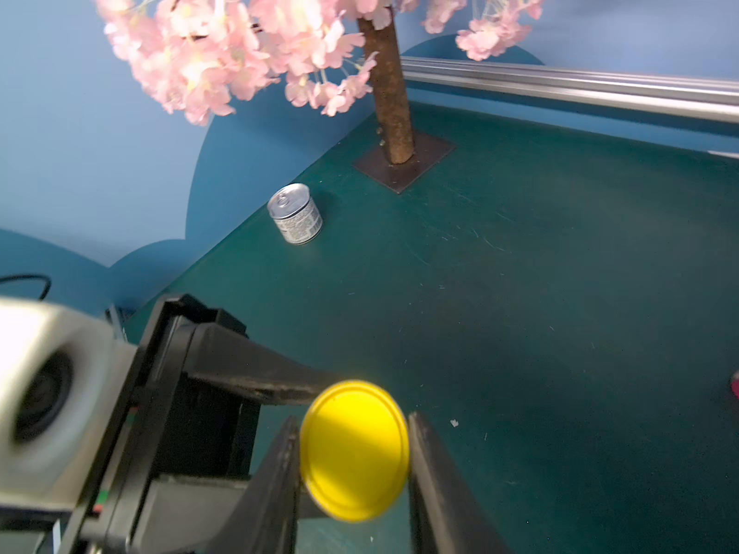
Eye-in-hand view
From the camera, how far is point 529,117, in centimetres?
55.3 centimetres.
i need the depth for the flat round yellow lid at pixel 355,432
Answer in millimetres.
90 millimetres.
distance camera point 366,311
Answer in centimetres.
41.7 centimetres.
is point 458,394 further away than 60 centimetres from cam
No.
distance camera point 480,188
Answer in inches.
19.3 inches.
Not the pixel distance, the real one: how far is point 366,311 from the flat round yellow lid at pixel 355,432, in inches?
12.9 inches.
